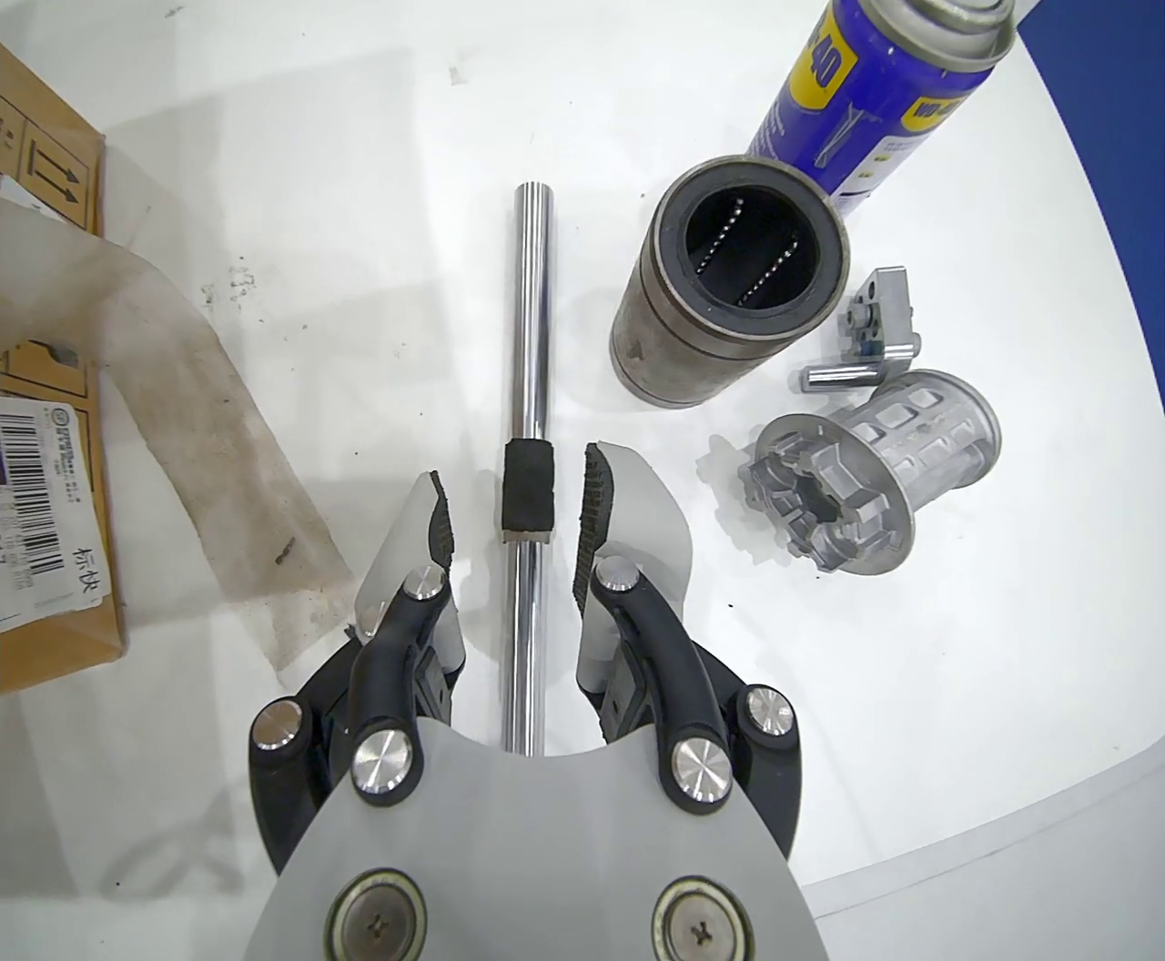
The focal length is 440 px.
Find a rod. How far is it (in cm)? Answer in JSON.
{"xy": [530, 366], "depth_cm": 16.3}
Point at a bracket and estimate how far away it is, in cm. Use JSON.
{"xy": [878, 326], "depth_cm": 15.6}
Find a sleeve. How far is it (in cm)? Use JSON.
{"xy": [726, 282], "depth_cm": 14.3}
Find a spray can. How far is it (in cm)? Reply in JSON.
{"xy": [875, 90], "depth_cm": 10.0}
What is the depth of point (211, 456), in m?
0.165
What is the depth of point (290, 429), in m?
0.170
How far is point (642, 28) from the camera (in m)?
0.190
